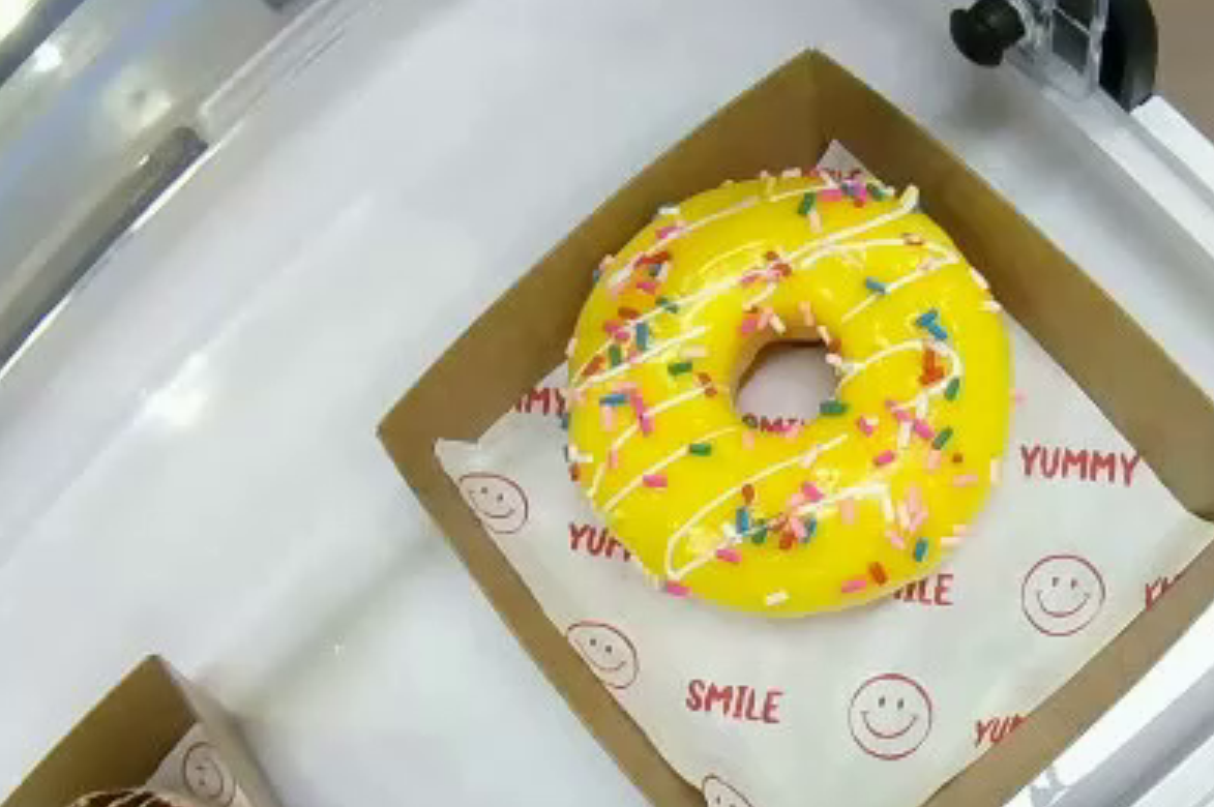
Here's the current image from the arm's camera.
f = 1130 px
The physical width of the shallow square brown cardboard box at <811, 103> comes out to 13.5 cm.
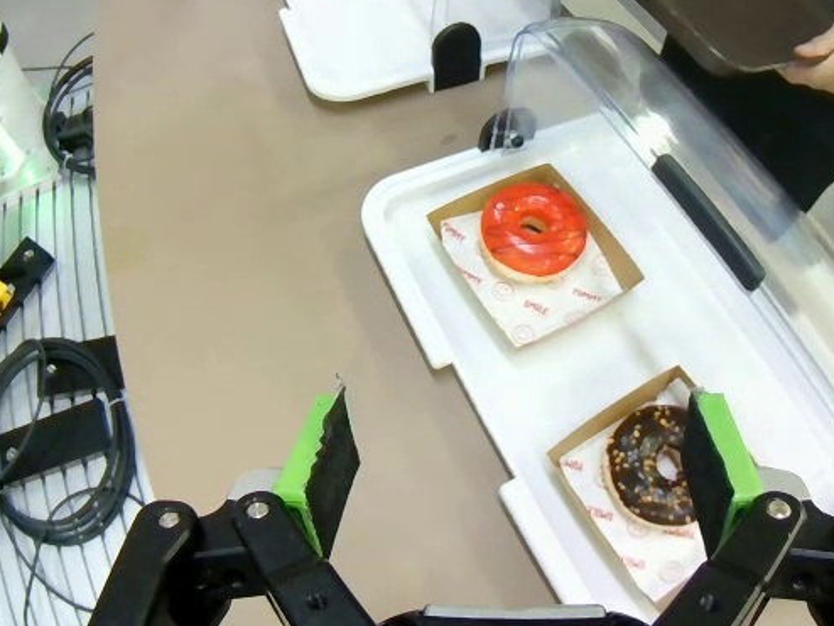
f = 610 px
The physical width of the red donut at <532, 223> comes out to 8.7 cm.
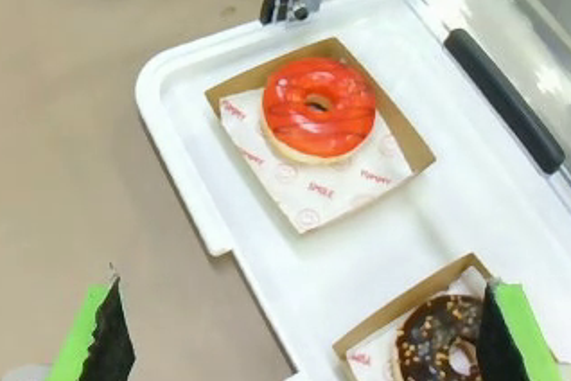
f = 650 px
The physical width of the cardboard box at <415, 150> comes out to 12.5 cm.
